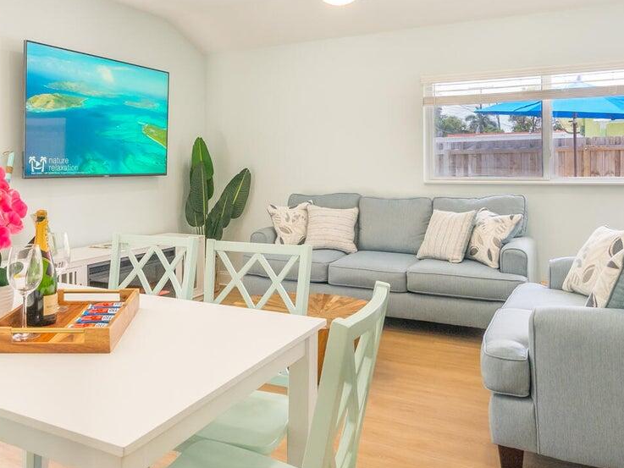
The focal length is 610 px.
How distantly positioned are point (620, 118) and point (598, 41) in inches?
23.4

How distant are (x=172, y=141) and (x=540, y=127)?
3056 millimetres

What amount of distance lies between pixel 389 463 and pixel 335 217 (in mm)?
2741

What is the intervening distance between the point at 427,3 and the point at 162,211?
110 inches

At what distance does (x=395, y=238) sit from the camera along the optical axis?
517cm

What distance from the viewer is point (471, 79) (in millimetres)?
5147

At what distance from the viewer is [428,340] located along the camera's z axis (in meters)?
4.45

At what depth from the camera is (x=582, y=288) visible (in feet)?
11.4

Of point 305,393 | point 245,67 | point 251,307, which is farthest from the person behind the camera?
point 245,67

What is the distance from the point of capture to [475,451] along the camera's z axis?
9.28 ft

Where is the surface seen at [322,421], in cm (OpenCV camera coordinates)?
(1, 33, 115)

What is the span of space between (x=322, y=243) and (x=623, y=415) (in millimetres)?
2917

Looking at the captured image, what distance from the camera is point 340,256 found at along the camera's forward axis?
4978 mm

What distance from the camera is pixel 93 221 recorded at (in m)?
4.52

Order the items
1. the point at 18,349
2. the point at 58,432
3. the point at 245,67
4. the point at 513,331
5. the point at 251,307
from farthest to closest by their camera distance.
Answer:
the point at 245,67 → the point at 513,331 → the point at 251,307 → the point at 18,349 → the point at 58,432

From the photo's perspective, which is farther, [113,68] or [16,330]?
[113,68]

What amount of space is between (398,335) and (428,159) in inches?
62.8

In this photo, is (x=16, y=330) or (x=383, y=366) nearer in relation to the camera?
(x=16, y=330)

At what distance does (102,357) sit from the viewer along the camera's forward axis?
4.76 ft

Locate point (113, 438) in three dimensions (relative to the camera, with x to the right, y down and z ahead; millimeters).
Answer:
(-334, 337, 1024)

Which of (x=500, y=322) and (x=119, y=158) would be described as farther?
(x=119, y=158)

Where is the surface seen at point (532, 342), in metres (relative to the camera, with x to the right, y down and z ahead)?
(0.80, 0.39, 2.52)

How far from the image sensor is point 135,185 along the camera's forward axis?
4.99m
